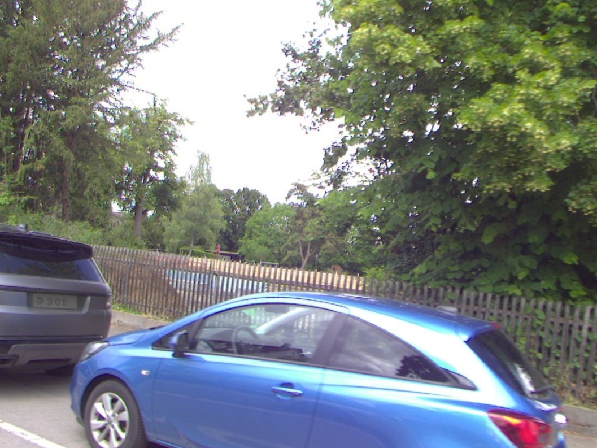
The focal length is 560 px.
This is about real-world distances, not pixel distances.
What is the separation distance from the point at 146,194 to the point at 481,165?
52122 millimetres

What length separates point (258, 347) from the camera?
4343 millimetres

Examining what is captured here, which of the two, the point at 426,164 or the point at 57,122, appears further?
the point at 57,122

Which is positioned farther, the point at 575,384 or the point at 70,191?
the point at 70,191

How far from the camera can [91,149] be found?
2028 centimetres

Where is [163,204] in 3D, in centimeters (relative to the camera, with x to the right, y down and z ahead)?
(-1447, -191, 6039)

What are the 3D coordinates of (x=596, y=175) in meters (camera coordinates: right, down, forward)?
(3.20, -0.48, 6.04)

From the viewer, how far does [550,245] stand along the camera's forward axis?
732 cm

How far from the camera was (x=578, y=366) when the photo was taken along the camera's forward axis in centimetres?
655

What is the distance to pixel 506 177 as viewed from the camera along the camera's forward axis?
5.80m

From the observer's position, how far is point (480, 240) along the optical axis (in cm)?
772

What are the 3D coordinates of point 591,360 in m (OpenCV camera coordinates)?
(3.48, 1.56, 6.47)

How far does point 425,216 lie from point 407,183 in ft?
1.74

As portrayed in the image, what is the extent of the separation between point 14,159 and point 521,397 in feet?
72.8

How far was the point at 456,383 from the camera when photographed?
3108mm

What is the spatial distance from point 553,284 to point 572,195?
4.76ft

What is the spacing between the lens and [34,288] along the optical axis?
5.52 metres

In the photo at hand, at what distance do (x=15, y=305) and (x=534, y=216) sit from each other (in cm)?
617

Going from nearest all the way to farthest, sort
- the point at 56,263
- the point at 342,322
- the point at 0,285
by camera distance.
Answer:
the point at 342,322
the point at 0,285
the point at 56,263

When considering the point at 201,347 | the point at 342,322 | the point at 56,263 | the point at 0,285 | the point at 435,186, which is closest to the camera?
the point at 342,322

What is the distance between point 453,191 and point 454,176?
41cm

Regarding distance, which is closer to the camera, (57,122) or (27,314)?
(27,314)

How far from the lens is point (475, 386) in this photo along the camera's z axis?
9.83 ft
